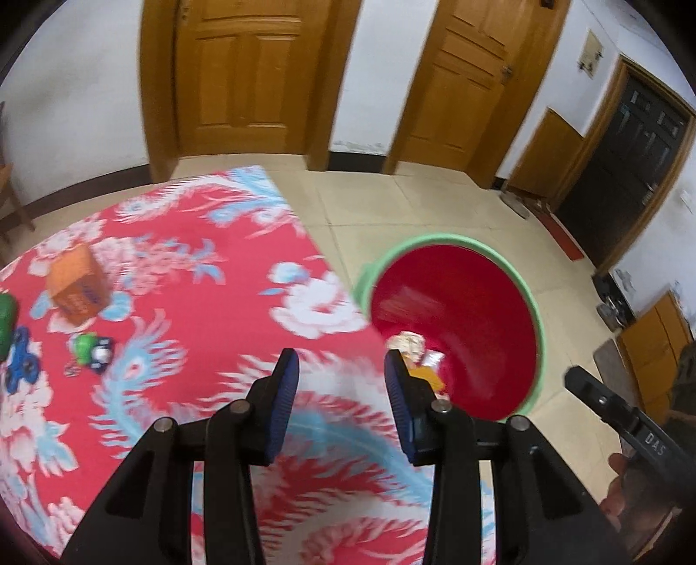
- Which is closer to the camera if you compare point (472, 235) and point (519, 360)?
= point (519, 360)
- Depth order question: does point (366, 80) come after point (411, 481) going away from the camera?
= yes
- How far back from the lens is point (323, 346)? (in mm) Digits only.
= 186
